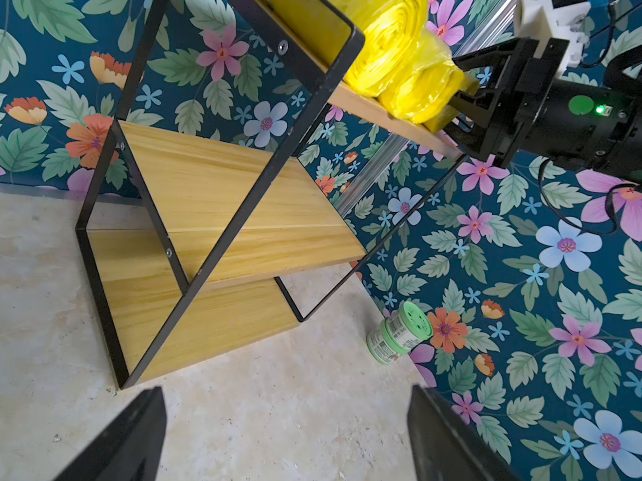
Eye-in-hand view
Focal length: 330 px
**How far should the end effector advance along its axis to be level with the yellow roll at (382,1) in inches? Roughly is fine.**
5 inches

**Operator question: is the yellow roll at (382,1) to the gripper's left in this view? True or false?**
false

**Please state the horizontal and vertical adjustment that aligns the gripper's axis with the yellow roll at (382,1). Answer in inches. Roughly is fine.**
right: 2 inches, then up: 4 inches

